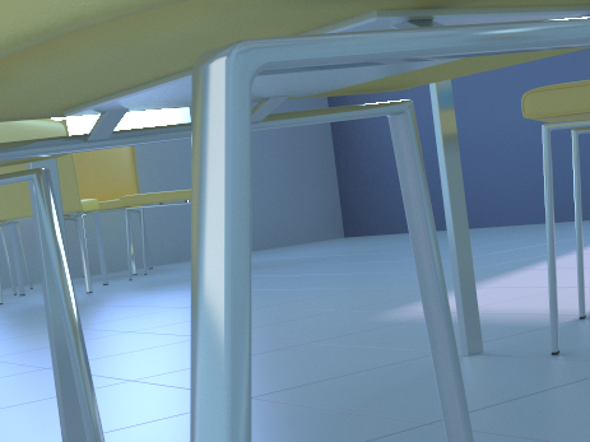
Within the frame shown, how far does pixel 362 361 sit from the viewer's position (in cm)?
178

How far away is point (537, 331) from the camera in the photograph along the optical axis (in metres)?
1.85

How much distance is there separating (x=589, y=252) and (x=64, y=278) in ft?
8.11

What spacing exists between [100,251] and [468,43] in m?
4.69

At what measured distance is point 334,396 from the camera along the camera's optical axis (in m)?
1.49

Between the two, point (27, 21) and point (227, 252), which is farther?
point (27, 21)

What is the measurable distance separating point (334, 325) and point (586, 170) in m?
3.35

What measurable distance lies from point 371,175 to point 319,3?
6.43 metres

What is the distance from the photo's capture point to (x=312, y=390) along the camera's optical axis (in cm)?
157

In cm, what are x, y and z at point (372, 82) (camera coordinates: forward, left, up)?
(76, -5, 9)

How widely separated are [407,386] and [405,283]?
1.64m

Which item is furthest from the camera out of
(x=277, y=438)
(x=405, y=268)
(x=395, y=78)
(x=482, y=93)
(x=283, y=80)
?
(x=482, y=93)

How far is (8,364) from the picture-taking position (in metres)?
2.37

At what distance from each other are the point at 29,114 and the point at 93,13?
280 millimetres

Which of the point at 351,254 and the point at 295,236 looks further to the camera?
the point at 295,236

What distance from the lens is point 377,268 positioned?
390cm

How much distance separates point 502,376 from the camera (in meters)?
1.48

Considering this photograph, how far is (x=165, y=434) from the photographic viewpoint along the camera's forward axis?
4.55ft

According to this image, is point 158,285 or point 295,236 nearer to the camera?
point 158,285

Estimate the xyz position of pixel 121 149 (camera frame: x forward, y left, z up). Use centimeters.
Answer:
(603, 91, 38)

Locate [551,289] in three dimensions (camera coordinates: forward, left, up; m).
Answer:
(1.58, -0.36, -0.10)

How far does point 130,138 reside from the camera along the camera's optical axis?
2.32ft

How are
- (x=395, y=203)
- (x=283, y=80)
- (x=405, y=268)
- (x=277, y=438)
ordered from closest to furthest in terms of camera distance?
(x=283, y=80) → (x=277, y=438) → (x=405, y=268) → (x=395, y=203)
